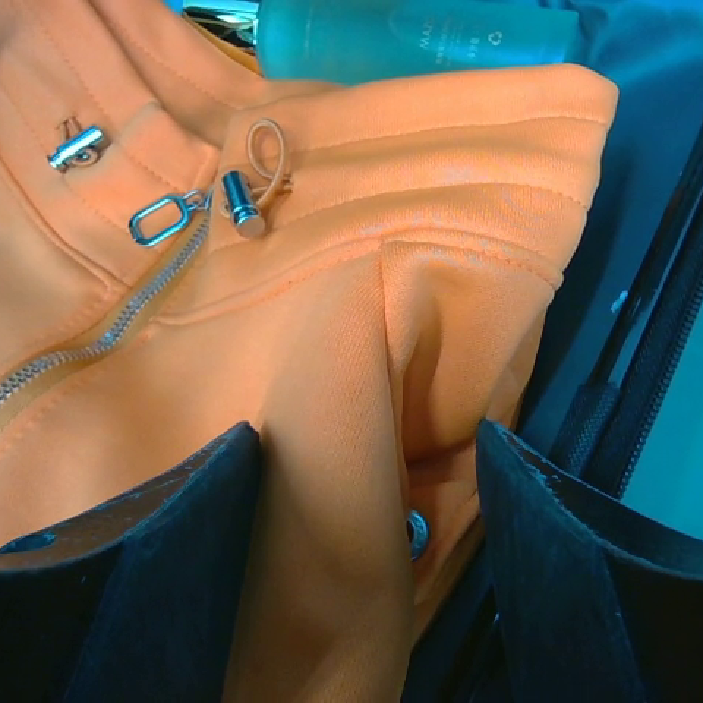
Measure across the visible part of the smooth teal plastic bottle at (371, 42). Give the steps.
Real span ~ 12.7 cm
Endpoints: (252, 42), (579, 42)
Apparent span = 579 - 252 = 327 px
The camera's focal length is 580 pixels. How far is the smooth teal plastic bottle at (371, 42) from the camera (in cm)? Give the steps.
Depth = focal length * real span / apparent span = 580 * 12.7 / 327 = 22.5 cm
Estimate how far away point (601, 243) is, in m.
0.18
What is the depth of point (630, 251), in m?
0.17
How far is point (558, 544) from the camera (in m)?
0.09
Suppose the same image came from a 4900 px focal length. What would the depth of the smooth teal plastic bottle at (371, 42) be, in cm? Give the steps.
Depth = focal length * real span / apparent span = 4900 * 12.7 / 327 = 190.3 cm
